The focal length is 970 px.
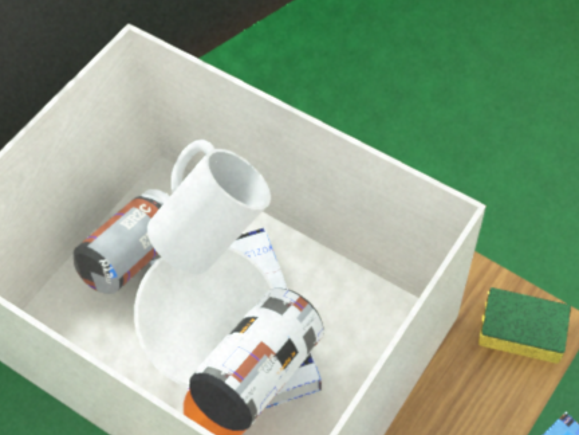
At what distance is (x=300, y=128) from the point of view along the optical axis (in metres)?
0.92

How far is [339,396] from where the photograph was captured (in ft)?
3.24

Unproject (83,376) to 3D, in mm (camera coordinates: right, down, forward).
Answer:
(-176, 136, 841)

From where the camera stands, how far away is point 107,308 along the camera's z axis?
1.05 metres

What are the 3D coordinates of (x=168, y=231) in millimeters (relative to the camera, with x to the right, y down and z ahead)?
(-106, 12, 856)

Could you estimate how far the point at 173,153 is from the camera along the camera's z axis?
1130 millimetres

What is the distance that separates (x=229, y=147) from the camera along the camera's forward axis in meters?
1.04

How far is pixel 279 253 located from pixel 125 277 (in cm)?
17.5

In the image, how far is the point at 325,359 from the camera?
101.0 cm

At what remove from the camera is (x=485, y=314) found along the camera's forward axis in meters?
1.00

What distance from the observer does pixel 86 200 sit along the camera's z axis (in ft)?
3.47

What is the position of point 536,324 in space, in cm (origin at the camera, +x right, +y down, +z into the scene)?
(25.4, 11.0, 99.2)

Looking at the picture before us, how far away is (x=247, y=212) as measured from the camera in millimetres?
834

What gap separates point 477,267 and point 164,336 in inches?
14.23

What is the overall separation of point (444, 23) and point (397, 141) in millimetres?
203
